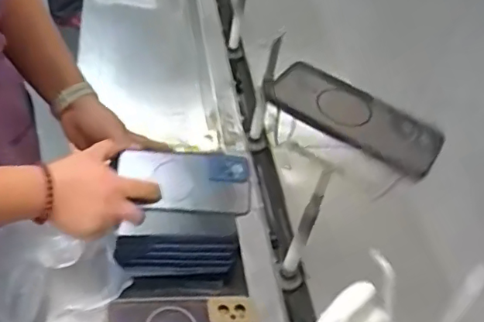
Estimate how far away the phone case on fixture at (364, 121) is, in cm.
54.5
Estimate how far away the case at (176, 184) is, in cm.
69.7
